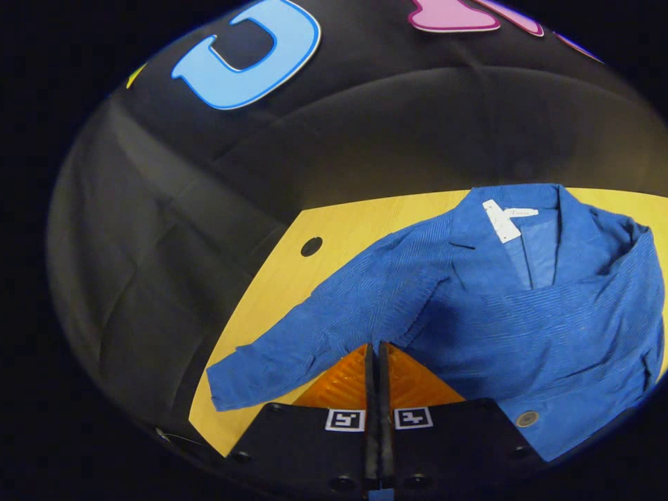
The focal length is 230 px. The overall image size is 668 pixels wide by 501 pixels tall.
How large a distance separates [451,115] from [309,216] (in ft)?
1.355

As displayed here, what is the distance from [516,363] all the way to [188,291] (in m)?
1.060

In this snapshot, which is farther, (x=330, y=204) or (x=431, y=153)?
(x=330, y=204)

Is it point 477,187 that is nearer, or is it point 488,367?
point 488,367

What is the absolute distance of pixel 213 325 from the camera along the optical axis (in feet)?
2.871

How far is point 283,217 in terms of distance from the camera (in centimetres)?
62.9

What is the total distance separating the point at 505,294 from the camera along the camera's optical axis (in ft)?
0.580

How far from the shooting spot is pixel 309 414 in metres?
0.062

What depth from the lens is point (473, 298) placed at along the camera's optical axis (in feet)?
0.642

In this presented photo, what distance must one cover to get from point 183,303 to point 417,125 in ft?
3.456

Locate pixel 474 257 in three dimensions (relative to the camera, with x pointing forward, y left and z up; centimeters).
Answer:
(22.9, -16.7, -0.9)

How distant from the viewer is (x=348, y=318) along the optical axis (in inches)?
10.75

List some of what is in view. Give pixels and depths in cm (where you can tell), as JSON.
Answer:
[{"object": "yellow counter", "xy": [287, 278], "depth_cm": 43.1}, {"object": "button", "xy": [527, 417]}]

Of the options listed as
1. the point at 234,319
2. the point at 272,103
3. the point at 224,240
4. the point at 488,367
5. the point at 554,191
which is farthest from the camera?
the point at 224,240

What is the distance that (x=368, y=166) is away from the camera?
1.250 ft

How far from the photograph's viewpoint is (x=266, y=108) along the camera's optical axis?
0.305m

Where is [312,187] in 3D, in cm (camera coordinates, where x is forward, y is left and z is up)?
(48.7, 5.1, 16.0)

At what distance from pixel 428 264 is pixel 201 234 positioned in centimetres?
60.3
